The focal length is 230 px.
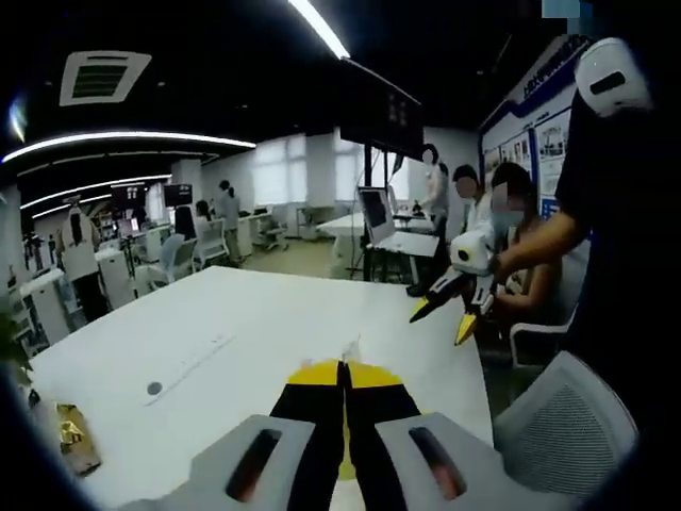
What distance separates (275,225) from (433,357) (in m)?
4.82

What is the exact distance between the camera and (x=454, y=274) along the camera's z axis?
0.36m

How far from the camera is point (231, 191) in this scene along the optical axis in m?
3.20

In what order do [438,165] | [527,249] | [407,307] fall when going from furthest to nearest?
[438,165] > [407,307] > [527,249]

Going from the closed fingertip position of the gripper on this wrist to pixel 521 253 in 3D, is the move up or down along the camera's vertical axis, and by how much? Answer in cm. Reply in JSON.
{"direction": "up", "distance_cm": 5.4}

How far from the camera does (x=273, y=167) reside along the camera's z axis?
4.97m

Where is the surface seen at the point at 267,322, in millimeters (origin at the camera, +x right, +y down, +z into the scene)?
(-209, 179, 566)

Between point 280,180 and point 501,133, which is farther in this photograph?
point 280,180

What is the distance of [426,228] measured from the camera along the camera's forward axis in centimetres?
154.6

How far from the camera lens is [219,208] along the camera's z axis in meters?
3.17

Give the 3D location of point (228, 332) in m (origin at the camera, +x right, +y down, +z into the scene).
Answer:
(-0.303, 0.200, 0.506)

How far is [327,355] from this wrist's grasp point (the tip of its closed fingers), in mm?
353

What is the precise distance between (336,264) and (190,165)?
5221mm

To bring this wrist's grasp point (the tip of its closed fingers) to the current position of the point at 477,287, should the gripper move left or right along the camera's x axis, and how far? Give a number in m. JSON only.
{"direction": "right", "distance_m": 0.214}

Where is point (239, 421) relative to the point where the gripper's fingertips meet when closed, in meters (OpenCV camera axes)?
(-0.166, 0.214, 0.135)

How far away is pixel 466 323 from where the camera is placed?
278 mm

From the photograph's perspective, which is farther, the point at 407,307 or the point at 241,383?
the point at 407,307

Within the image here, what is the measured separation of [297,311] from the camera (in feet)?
2.04

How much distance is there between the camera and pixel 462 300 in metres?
0.62

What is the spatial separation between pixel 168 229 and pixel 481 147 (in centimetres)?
691.9

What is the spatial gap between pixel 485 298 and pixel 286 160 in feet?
17.62

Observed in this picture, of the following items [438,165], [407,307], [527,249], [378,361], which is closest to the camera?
[527,249]

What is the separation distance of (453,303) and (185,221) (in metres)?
2.37

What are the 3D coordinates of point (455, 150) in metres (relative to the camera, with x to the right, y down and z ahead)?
(2.220, -2.099, 3.773)

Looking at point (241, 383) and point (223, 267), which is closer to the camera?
point (241, 383)

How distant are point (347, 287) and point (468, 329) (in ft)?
1.75

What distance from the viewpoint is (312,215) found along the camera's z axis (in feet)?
16.04
